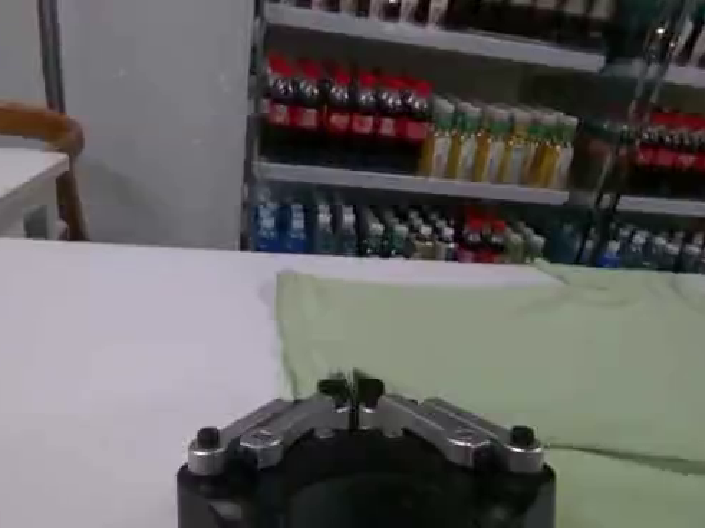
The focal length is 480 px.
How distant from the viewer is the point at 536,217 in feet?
5.093

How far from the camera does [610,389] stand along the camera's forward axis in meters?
0.370

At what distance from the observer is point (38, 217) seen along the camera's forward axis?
751mm

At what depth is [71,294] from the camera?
37.1 cm

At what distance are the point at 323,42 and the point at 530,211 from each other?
839mm

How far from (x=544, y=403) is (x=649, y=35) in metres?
1.199

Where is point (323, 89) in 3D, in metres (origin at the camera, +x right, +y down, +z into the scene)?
(-0.072, -0.430, 1.171)

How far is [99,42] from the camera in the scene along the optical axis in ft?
4.851

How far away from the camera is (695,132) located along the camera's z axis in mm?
1441

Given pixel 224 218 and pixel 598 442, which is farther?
pixel 224 218

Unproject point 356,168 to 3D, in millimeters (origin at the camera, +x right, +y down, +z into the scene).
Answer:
(9, -245, 1228)

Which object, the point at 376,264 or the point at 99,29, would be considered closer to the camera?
the point at 376,264

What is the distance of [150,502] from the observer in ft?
0.713

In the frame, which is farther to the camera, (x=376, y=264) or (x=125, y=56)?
(x=125, y=56)

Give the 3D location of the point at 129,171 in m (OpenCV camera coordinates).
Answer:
(-0.802, -0.334, 1.657)

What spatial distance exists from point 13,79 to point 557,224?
5.856 ft

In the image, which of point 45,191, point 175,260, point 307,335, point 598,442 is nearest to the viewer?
point 598,442

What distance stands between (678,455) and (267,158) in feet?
3.534

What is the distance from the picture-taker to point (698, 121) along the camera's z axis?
1.525 metres

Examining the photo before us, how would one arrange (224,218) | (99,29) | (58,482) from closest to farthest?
(58,482)
(99,29)
(224,218)

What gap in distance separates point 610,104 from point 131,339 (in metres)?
1.345

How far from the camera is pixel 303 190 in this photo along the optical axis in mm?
1452

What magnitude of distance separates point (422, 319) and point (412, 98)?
0.936m
